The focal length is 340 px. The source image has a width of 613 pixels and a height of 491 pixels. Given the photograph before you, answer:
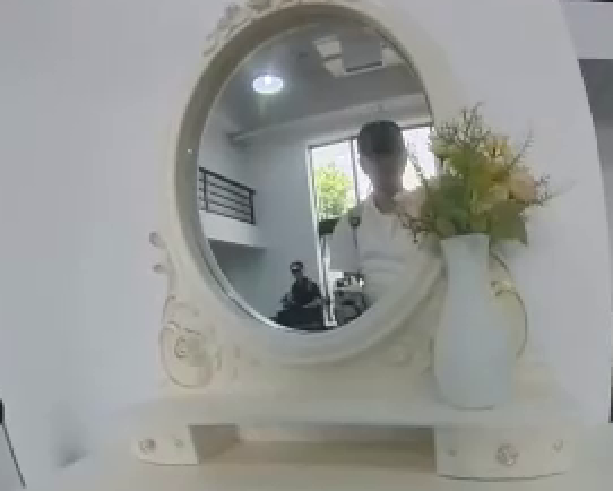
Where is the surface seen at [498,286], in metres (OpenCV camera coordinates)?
(0.293, 0.050, 0.475)

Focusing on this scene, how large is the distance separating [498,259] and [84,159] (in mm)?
1001

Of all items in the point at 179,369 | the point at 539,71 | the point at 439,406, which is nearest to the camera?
the point at 439,406

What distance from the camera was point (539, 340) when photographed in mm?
451

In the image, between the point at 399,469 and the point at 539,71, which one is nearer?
the point at 399,469

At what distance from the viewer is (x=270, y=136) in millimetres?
725

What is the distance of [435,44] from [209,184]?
50.5 centimetres

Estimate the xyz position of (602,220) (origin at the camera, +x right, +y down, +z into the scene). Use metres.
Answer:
(0.456, -0.072, 0.435)

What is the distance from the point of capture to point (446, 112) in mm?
524

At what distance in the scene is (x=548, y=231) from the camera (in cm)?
46.6

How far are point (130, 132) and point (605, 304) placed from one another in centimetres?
103.6

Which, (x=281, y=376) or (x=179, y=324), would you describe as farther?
(x=179, y=324)

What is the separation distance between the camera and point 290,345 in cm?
60.2

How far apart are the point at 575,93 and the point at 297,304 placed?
610 mm

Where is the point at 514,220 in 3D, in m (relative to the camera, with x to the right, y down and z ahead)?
(0.255, -0.044, 0.391)

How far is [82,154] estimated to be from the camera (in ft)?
2.954

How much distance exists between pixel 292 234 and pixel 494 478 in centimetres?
54.0

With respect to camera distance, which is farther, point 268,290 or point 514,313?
point 268,290

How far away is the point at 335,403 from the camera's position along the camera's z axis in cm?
50.0

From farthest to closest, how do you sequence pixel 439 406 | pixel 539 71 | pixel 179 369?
pixel 179 369 > pixel 539 71 > pixel 439 406

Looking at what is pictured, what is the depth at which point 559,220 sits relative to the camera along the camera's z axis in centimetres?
46.1

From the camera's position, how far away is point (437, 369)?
0.422 meters

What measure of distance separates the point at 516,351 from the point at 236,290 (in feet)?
1.760
